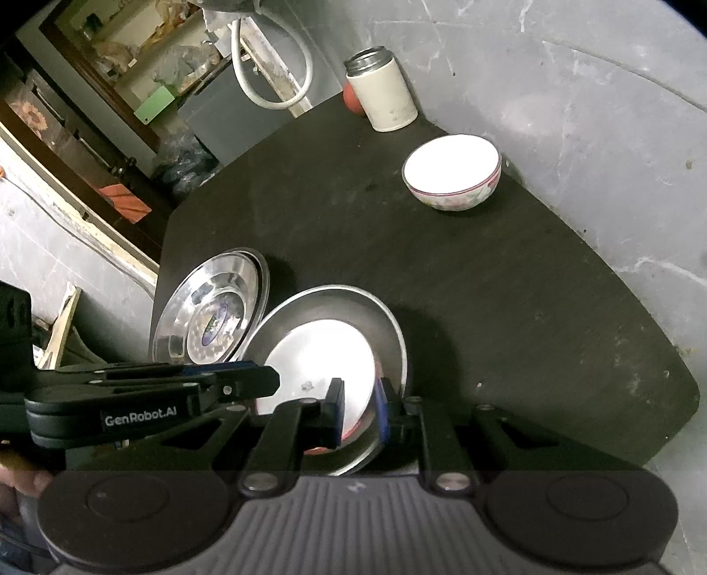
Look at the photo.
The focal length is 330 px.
the surface at 216,387 depth estimate ... 14.0 centimeters
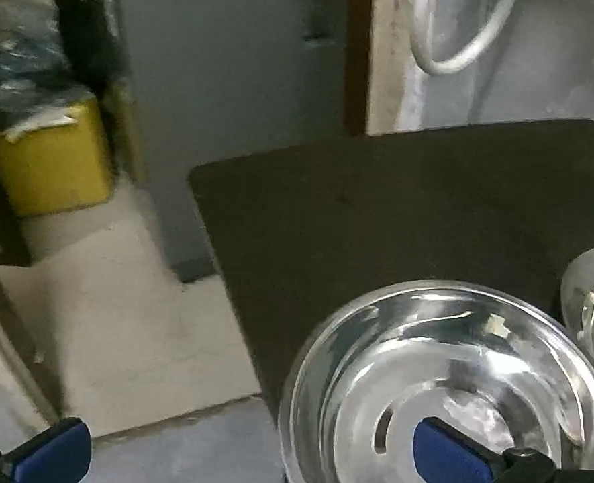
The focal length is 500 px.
the surface at 339,206 depth estimate ... 36.1 centimeters
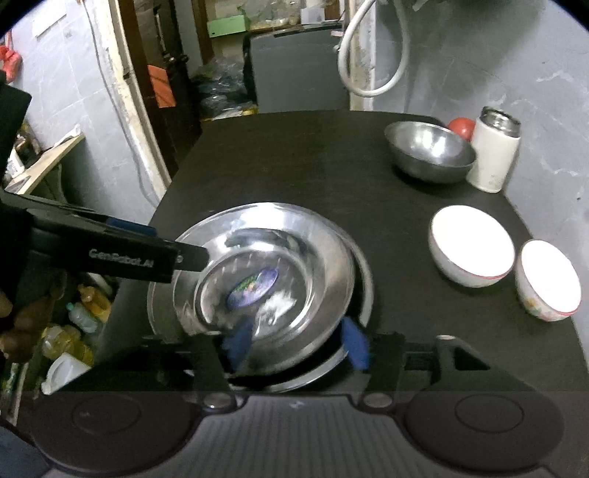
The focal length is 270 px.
the surface at 106,284 depth estimate ... 111.5 centimeters
